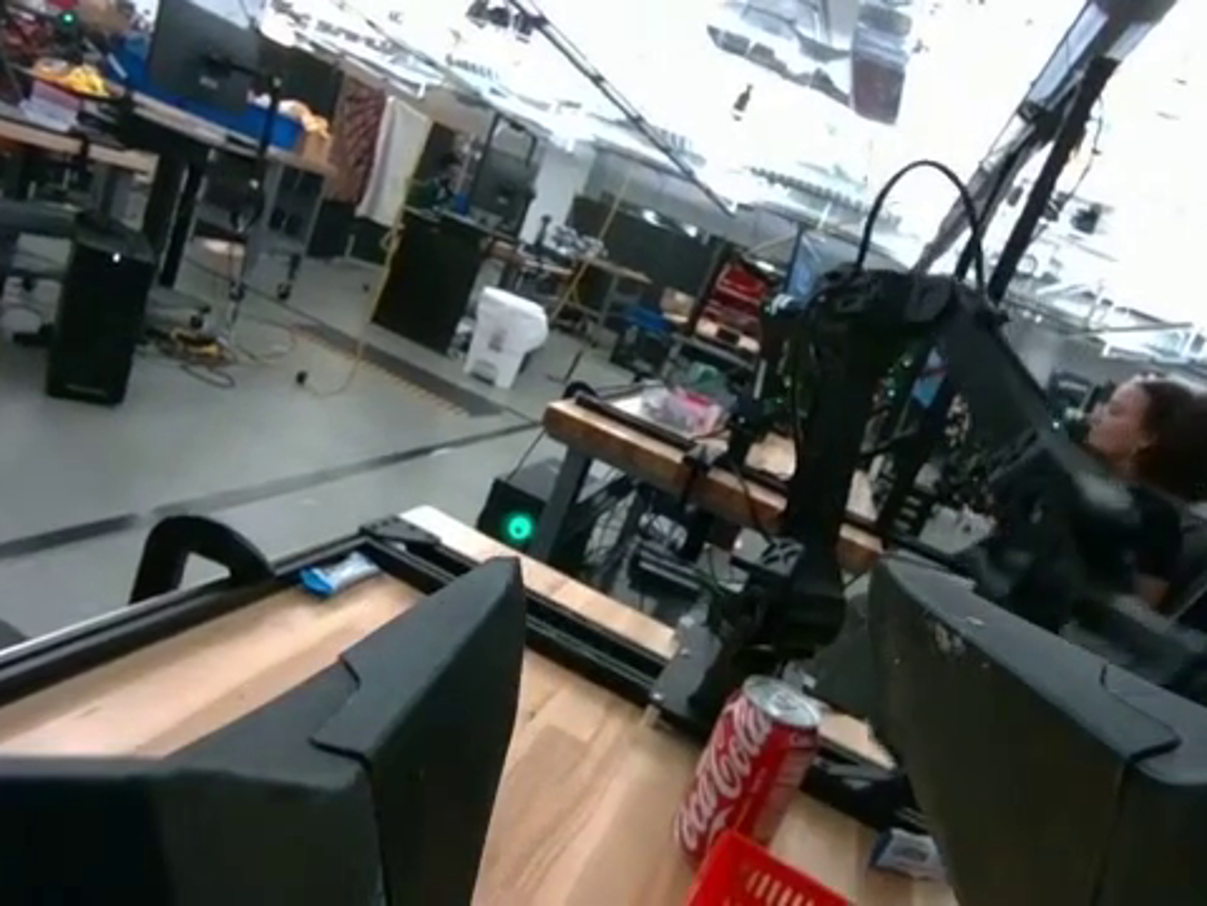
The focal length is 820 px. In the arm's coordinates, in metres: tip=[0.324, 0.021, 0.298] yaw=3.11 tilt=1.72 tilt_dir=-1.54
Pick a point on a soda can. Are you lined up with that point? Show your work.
Soda can: pixel (763, 743)
Going straight down, the gripper lands: below the image
Error right in the image ≈ 0.149 m
Error up in the image ≈ 0.364 m
Image right, in the arm's axes = (cos(yaw), sin(yaw)) = (cos(3.11), sin(3.11)) = (-1.000, 0.032)
Image up, in the arm's axes = (-sin(yaw), cos(yaw)) = (-0.032, -1.000)
Move = error right × image right + error up × image up = 0.149 × (-1.000, 0.032) + 0.364 × (-0.032, -1.000) = (-0.161, -0.359) m
Goal = tip + move = (0.324, 0.021) + (-0.161, -0.359) = (0.163, -0.338) m
Distance to move = √((-0.161)² + (-0.359)²) = 0.393 m
Lined up (within 0.02 m)? 0.393 ≥ 0.02, so no
